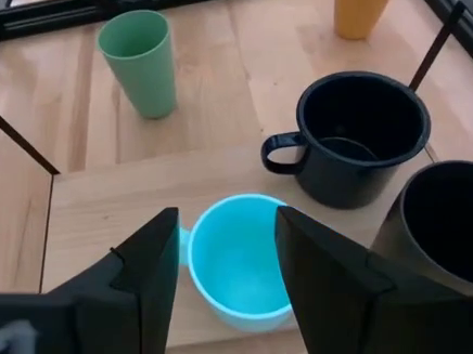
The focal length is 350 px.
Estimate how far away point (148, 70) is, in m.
0.40
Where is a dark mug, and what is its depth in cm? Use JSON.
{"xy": [362, 135], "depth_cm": 35.5}
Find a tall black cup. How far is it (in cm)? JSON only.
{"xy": [471, 224], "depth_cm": 22.8}
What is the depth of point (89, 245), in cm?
35.2
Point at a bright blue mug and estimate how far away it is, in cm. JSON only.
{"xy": [240, 259], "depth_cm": 30.4}
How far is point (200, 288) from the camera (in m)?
0.23
